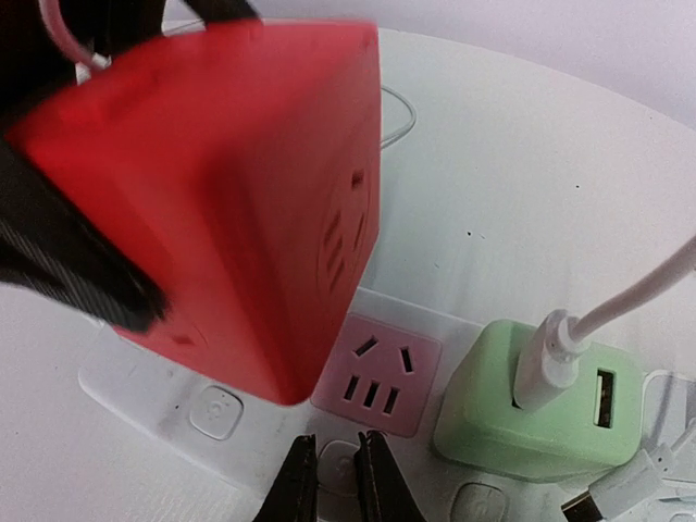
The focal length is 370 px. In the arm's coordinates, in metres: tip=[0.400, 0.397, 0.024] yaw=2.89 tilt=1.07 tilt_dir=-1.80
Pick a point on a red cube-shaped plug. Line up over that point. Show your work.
Red cube-shaped plug: pixel (179, 163)
Going straight down, the gripper lands at: (338, 453)
Offset right in the image: about -0.012 m
Offset up in the image: about 0.016 m
Image right, in the arm's axes = (cos(yaw), sin(yaw)) = (cos(2.89), sin(2.89)) = (-0.969, 0.249)
Image up, in the arm's axes = (-sin(yaw), cos(yaw)) = (-0.249, -0.969)
Move = offset right * image right + offset up * image up = -0.012 * (-0.969, 0.249) + 0.016 * (-0.249, -0.969) = (0.008, -0.018) m
New position = tip + move = (0.400, 0.397) + (0.008, -0.018) = (0.408, 0.379) m
Distance to move = sqrt(0.008^2 + (-0.018)^2) = 0.01970 m
Lined up already (within 0.02 m)? 0.01970 < 0.02, so yes
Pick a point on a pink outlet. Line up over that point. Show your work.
Pink outlet: pixel (381, 369)
Going straight down, the gripper lands at: (338, 453)
Offset right in the image: about 0.013 m
Offset up in the image: about 0.025 m
Image right, in the arm's axes = (cos(yaw), sin(yaw)) = (cos(2.89), sin(2.89)) = (-0.969, 0.249)
Image up, in the arm's axes = (-sin(yaw), cos(yaw)) = (-0.249, -0.969)
Move = offset right * image right + offset up * image up = 0.013 * (-0.969, 0.249) + 0.025 * (-0.249, -0.969) = (-0.019, -0.021) m
New position = tip + move = (0.400, 0.397) + (-0.019, -0.021) = (0.381, 0.376) m
Distance to move = sqrt((-0.019)^2 + (-0.021)^2) = 0.028 m
Lined up already (within 0.02 m)? 0.028 >= 0.02, so no
